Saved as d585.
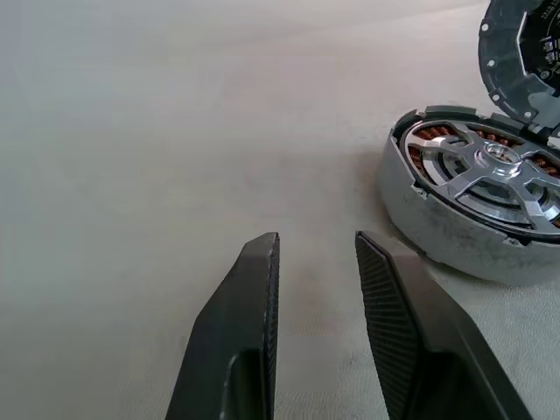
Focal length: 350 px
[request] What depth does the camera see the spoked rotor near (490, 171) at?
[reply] Approximately 14.6 centimetres.
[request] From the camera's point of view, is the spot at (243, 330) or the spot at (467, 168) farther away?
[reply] The spot at (467, 168).
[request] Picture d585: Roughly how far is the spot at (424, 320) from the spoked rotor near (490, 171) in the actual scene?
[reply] Approximately 11.3 centimetres.
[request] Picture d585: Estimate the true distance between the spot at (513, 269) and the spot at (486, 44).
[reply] Approximately 10.9 centimetres.
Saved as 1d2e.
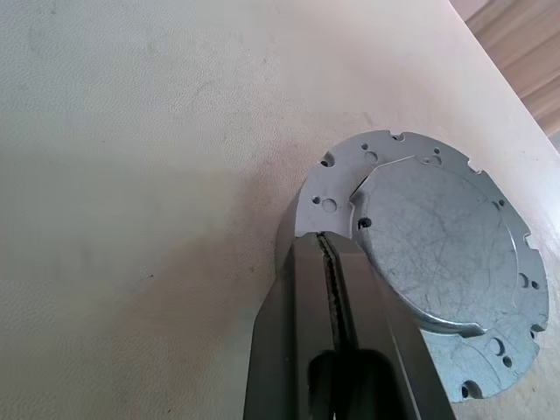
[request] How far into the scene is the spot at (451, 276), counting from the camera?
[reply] Approximately 10.5 centimetres.
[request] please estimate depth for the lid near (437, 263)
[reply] Approximately 10.6 centimetres.
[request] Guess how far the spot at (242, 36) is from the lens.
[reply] Approximately 17.4 centimetres.
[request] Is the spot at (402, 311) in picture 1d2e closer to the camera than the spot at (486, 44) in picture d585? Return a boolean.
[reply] True
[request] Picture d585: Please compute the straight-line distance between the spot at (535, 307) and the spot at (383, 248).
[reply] Approximately 9.3 centimetres.
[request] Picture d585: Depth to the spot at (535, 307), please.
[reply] Approximately 13.0 centimetres.
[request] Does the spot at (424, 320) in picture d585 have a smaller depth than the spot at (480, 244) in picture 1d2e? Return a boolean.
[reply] True
